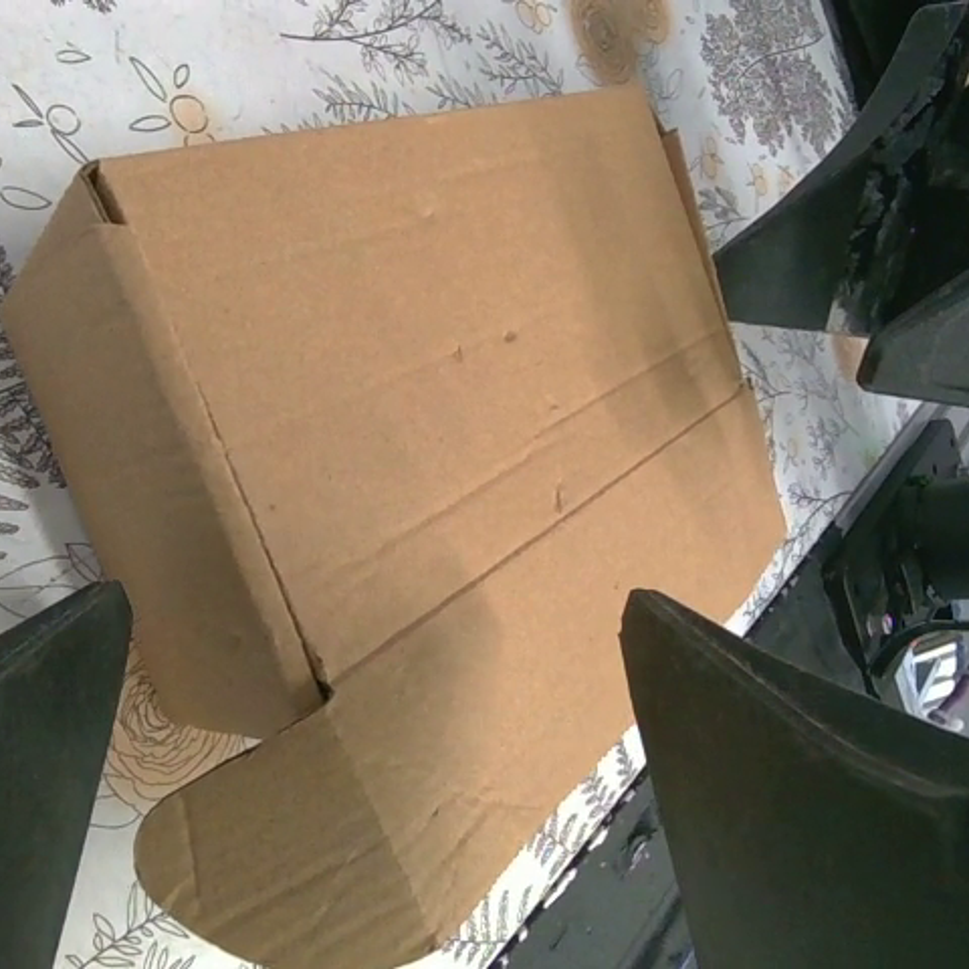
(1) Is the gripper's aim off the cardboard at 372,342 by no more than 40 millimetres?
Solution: yep
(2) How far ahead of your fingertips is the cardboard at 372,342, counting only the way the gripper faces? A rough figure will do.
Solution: 5 centimetres ahead.
